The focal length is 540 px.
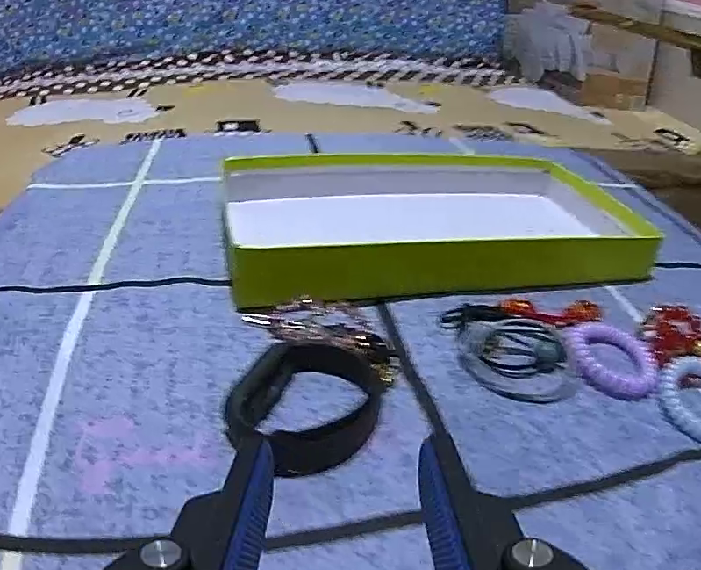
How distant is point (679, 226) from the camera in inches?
17.05

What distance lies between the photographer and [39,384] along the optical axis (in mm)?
204

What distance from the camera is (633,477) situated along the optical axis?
184 millimetres

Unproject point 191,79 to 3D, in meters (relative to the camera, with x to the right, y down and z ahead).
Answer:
(-0.369, -0.484, 1.165)

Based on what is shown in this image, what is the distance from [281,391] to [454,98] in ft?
3.577

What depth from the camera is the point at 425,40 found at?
1.529 meters

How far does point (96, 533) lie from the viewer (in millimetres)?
149

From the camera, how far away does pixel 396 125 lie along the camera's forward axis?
908mm

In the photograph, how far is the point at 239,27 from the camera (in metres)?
1.361

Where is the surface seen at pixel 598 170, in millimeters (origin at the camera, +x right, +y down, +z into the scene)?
(271, -127, 539)

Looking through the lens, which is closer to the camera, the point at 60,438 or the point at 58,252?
the point at 60,438

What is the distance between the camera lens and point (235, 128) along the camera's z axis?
0.816 meters

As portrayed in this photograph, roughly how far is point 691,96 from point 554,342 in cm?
145.7

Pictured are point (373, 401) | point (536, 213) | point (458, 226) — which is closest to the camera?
point (373, 401)

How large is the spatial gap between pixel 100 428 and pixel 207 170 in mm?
298

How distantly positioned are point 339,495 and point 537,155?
0.485 metres

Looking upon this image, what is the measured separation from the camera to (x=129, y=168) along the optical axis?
44.6 centimetres

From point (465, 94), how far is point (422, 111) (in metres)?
0.287

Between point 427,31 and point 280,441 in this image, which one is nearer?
point 280,441

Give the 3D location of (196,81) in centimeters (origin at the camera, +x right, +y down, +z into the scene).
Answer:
(-35.5, -47.5, 115.6)

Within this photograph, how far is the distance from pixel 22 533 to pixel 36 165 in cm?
62.7

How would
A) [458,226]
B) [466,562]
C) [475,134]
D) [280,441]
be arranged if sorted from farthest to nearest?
[475,134] → [458,226] → [280,441] → [466,562]

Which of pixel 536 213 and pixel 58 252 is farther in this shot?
pixel 536 213
